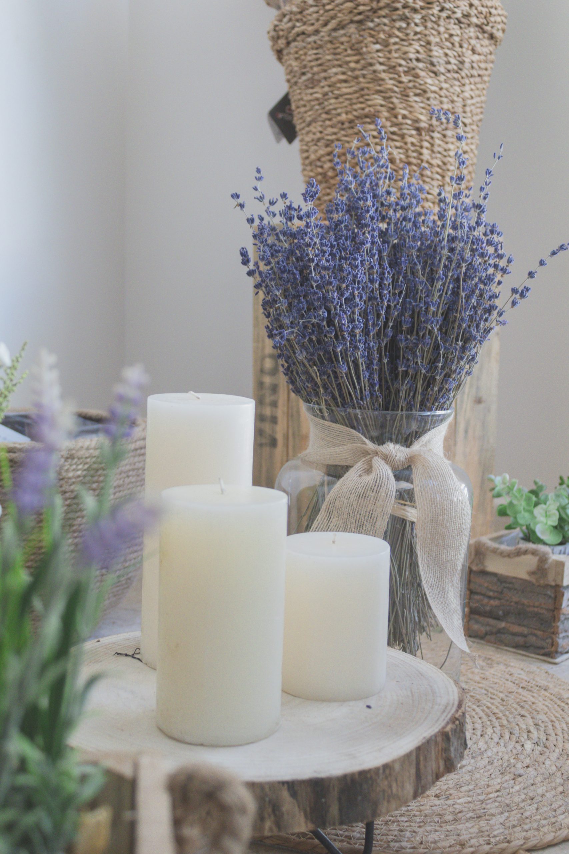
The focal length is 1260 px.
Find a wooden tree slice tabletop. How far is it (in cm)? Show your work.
Position in the image: (304, 742)
Endpoints: (82, 722), (461, 756)
Apparent size = sqrt((461 - 82)^2 + (756 - 722)^2) = 381 px
Real size: about 22.0 cm
Distance = focal length * real size / apparent size = 1260 * 22.0 / 381 = 72.8 cm
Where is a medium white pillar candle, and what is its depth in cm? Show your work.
Position in the image: (189, 461)
Endpoints: (143, 659), (212, 395)
Apparent size = sqrt((212 - 143)^2 + (659 - 395)^2) = 273 px
Real size: about 17.2 cm
Distance = focal length * real size / apparent size = 1260 * 17.2 / 273 = 79.4 cm
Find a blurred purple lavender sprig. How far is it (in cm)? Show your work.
Position in the image: (47, 440)
Endpoints: (31, 515), (54, 356)
Apparent size = sqrt((54 - 31)^2 + (515 - 356)^2) = 161 px
Real size: about 6.6 cm
Distance = focal length * real size / apparent size = 1260 * 6.6 / 161 = 51.7 cm
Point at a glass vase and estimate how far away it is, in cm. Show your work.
Position in the image: (398, 530)
Endpoints: (339, 410), (457, 679)
Apparent size = sqrt((457 - 339)^2 + (679 - 410)^2) = 294 px
Real size: about 22.5 cm
Distance = focal length * real size / apparent size = 1260 * 22.5 / 294 = 96.4 cm
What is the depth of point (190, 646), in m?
0.699
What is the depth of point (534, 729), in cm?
107.0
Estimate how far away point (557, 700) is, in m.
1.139
